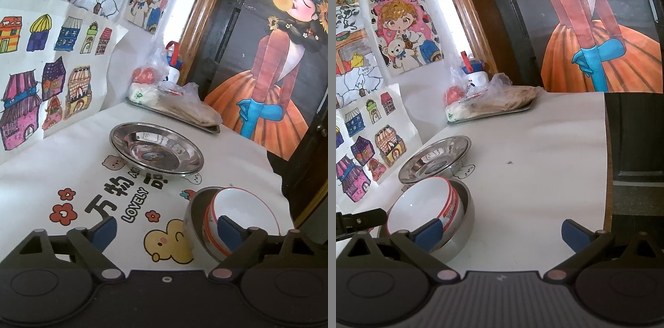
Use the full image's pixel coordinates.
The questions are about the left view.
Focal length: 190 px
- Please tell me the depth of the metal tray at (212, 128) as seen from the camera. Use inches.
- About 22.7 in.
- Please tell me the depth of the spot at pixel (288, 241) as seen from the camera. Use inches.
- About 2.7 in.
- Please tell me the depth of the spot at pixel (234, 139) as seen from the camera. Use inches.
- About 23.7 in.
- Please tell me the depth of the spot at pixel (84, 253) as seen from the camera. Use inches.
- About 2.7 in.
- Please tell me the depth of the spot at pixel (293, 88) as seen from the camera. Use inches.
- About 30.3 in.
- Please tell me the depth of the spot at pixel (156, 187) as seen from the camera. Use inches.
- About 11.0 in.
